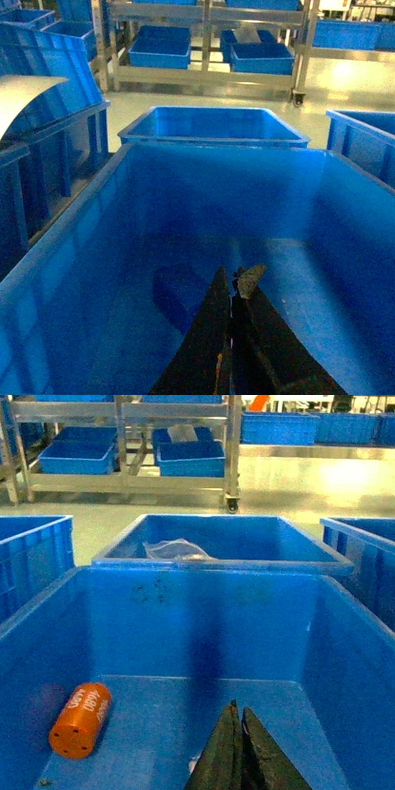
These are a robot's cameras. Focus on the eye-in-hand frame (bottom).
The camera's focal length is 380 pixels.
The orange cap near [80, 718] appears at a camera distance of 381 millimeters.
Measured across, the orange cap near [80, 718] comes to 45 millimeters.
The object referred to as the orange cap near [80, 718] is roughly 87 millimeters long.
